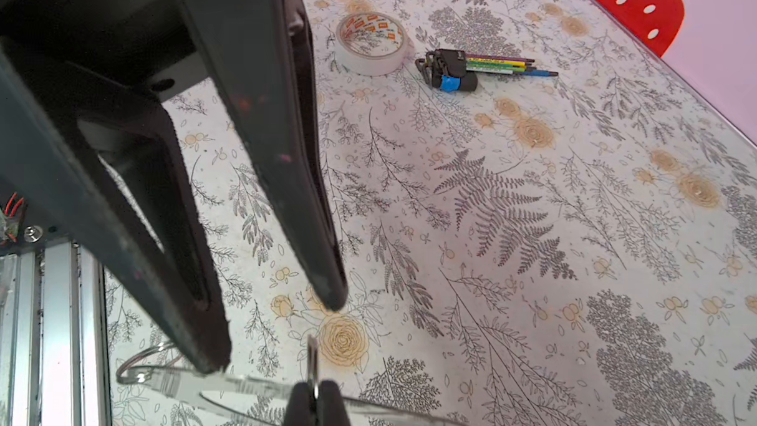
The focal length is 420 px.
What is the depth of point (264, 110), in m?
0.080
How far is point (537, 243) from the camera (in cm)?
40.2
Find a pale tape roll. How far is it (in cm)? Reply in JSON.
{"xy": [375, 47], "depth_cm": 53.4}
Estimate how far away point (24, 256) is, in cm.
37.2
